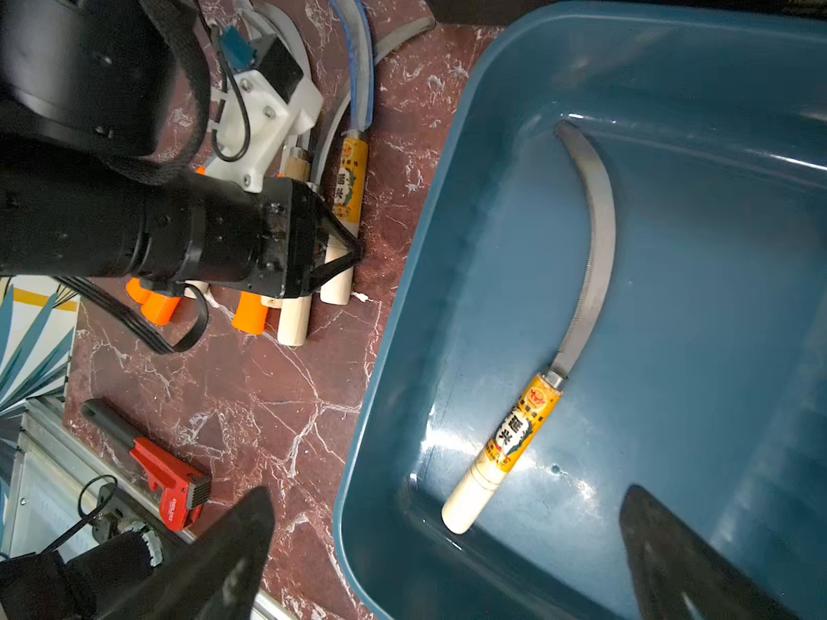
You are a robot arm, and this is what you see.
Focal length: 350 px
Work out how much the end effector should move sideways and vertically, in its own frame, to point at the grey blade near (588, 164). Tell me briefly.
Go 3.7 inches to the right and 2.5 inches up.
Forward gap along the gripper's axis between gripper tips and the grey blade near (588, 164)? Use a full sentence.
In the gripper's forward direction, the gap from the tips to the grey blade near (588, 164) measures 7.2 inches.
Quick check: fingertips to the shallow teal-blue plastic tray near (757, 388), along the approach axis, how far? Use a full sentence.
Looking down the gripper's axis, the fingertips are behind the shallow teal-blue plastic tray near (757, 388) by 4.1 inches.
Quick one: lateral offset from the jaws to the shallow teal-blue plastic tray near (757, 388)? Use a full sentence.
Relative to the jaws, the side-to-side position of the shallow teal-blue plastic tray near (757, 388) is 7.3 inches to the right.
